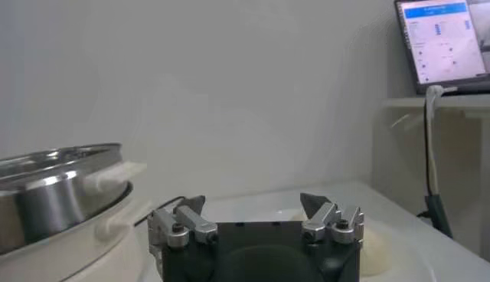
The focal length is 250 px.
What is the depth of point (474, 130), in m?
0.685
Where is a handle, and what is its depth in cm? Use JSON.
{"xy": [106, 179], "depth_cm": 32.6}
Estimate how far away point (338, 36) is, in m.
0.735
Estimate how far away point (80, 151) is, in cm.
45.3
